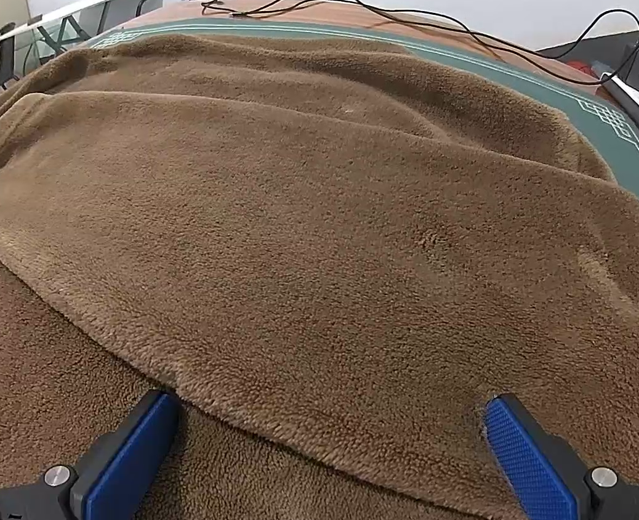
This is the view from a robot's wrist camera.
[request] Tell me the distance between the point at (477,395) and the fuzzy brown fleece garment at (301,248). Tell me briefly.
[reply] About 7.8cm apart.
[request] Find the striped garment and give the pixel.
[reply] This photo doesn't show any striped garment.
